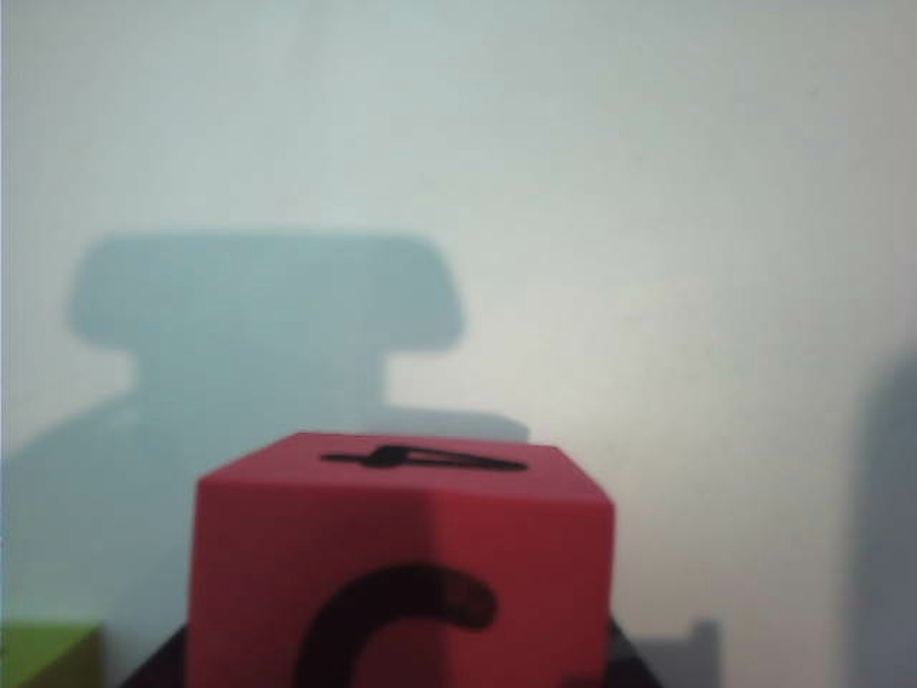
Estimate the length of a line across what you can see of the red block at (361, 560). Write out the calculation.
Physical size: about 5.1 cm
Edge pixels: (194, 560), (611, 560)
Apparent size = 611 - 194 = 417 px
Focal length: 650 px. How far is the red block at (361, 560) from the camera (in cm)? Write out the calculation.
Depth = focal length * physical size / apparent size = 650 * 5.1 / 417 = 7.9 cm
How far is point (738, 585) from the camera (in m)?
0.146
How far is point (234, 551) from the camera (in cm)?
7.9
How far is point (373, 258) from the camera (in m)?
0.143
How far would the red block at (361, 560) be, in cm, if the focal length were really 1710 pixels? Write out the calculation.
Depth = focal length * physical size / apparent size = 1710 * 5.1 / 417 = 20.9 cm
